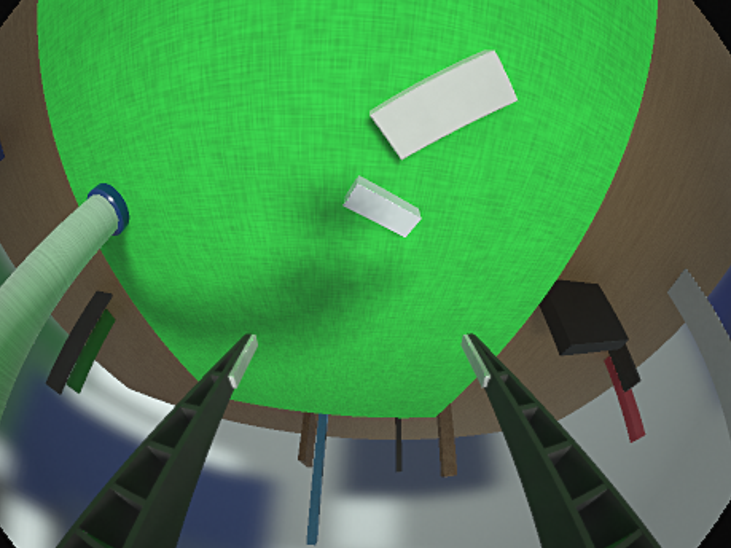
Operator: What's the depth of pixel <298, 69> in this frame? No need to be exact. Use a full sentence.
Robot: From the look of it, pixel <298, 69> is 20 cm from the camera.
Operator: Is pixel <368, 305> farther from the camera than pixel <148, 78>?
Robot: Yes.
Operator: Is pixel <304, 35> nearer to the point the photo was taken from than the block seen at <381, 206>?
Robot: Yes.
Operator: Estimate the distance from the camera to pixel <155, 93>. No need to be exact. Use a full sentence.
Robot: Pixel <155, 93> lies at roughly 19 cm from the camera.
